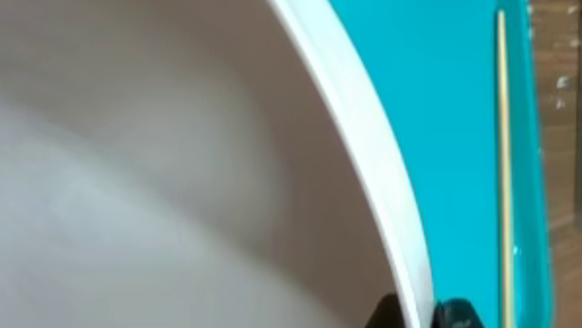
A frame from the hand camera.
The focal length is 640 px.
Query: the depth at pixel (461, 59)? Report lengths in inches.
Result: 15.9 in.
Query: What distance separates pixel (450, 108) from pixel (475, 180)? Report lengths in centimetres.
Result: About 5.5 cm, straight-line.
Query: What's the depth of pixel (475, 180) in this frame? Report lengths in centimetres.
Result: Close to 42.0 cm.
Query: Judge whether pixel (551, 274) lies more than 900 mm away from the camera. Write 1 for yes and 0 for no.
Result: 0
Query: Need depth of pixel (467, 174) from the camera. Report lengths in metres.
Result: Close to 0.417 m.
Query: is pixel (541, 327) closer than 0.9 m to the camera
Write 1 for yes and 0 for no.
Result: 1
